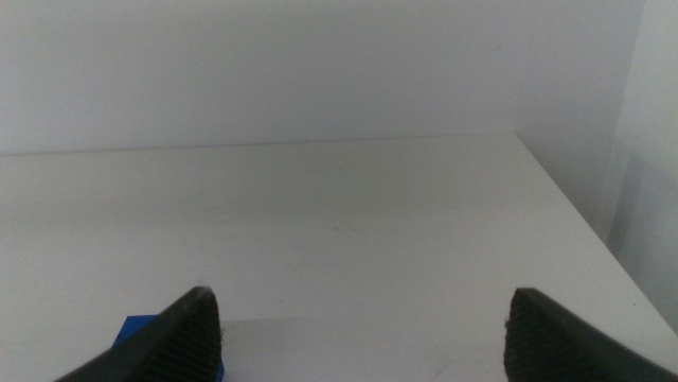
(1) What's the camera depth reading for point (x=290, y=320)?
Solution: 0.366 metres
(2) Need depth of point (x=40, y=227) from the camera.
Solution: 0.495 metres
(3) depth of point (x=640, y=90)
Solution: 0.606 metres
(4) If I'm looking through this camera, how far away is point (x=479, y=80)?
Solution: 0.629 metres
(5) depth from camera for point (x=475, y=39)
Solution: 0.603 metres
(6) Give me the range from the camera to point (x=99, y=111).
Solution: 0.645 metres
